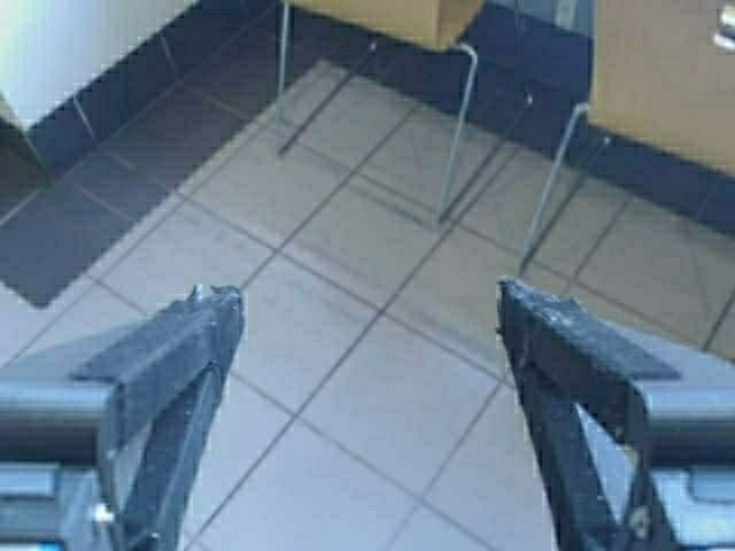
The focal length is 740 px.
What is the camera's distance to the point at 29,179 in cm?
172.2

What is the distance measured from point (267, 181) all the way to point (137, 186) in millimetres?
301

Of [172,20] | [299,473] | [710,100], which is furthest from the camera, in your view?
[172,20]

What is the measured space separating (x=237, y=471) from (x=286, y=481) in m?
0.09

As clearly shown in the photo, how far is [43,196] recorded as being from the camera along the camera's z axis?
1.69 m

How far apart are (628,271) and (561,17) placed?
1.991 feet

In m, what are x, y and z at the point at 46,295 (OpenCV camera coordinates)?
(-0.737, 0.080, 1.544)

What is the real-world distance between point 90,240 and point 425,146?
77.9 cm

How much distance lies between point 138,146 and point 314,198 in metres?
0.47

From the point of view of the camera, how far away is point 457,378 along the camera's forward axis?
1394mm

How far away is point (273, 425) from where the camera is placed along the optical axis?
136.2 centimetres

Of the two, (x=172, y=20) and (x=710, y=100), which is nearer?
(x=710, y=100)

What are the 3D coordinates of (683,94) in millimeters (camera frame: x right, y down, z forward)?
(388, -221, 994)

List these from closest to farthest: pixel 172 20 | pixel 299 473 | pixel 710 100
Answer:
pixel 710 100
pixel 299 473
pixel 172 20

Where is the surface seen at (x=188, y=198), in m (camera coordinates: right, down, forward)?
(-0.472, -0.135, 1.668)

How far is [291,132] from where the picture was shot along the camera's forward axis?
1.77 metres

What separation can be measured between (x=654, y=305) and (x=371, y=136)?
746mm

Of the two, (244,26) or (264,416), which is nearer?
(264,416)

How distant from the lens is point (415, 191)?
1.65m

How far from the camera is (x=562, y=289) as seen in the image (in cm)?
149.3

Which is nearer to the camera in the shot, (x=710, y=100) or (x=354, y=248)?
(x=710, y=100)

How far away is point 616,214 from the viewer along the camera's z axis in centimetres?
158.7

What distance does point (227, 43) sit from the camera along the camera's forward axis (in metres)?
1.96
